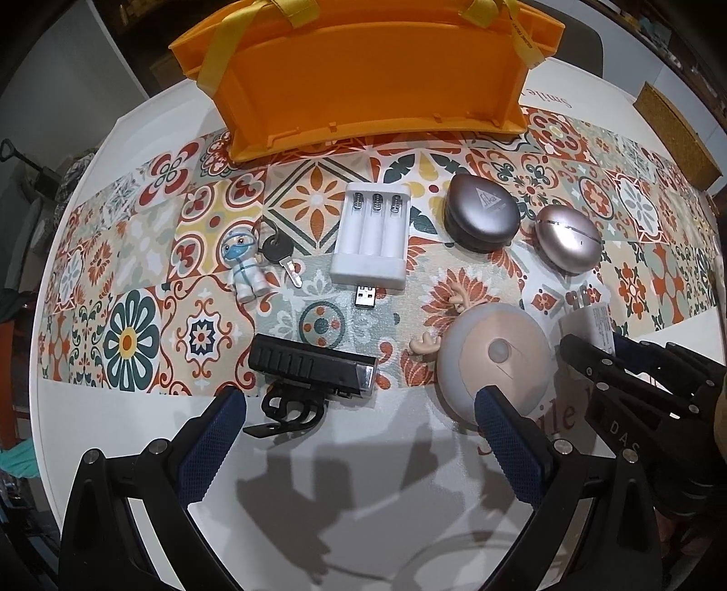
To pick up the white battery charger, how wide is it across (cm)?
About 4.7 cm

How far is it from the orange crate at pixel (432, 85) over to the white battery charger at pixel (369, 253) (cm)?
About 15.5 cm

